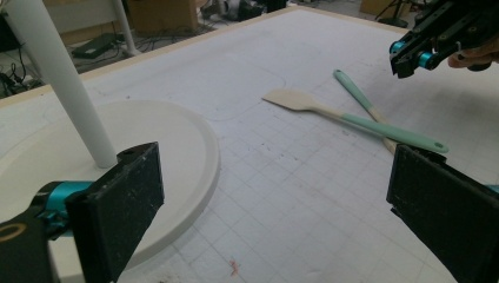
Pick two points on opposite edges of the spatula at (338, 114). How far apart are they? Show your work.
True size ≈ 20.7 cm
Endpoints: (270, 91), (446, 150)
Apparent size = √((446 − 270)² + (150 − 91)²) = 186 px
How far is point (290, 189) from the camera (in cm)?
22.8
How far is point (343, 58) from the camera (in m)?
0.44
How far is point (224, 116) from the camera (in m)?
0.31
